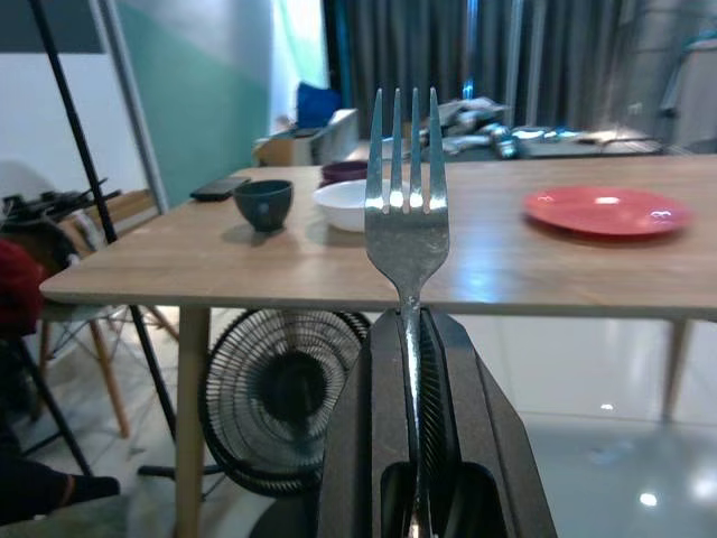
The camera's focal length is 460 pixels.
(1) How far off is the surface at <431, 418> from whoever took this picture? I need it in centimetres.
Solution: 7.6 centimetres.
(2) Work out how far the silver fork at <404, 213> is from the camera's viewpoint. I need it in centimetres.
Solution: 12.6 centimetres.
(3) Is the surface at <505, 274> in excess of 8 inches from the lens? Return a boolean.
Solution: True
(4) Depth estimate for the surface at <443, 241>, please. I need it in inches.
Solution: 4.8 inches.
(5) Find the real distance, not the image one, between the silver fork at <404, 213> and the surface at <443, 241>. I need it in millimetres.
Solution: 13 millimetres.
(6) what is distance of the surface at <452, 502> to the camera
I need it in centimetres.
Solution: 7.0 centimetres.
